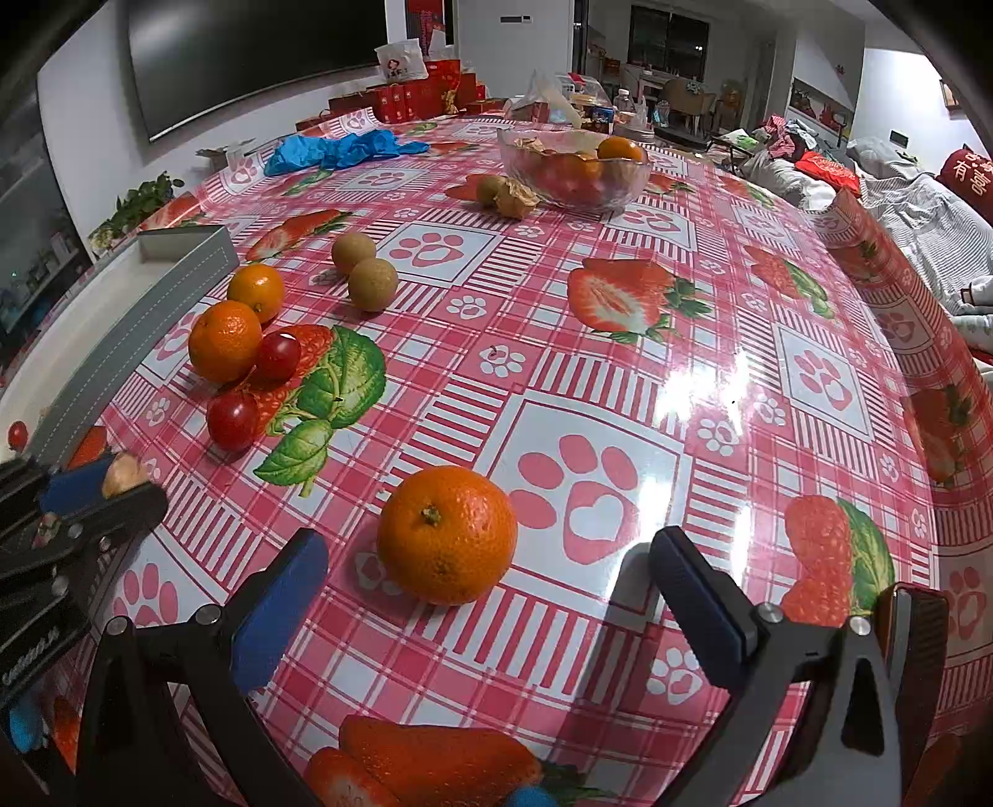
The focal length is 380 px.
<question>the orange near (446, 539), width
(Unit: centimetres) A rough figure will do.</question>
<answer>3 centimetres.</answer>
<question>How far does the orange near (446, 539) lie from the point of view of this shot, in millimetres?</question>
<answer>86 millimetres.</answer>
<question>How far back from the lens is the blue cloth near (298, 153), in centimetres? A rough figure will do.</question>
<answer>38 centimetres.</answer>
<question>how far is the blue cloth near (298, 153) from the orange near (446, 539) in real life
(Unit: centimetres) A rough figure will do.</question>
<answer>55 centimetres.</answer>
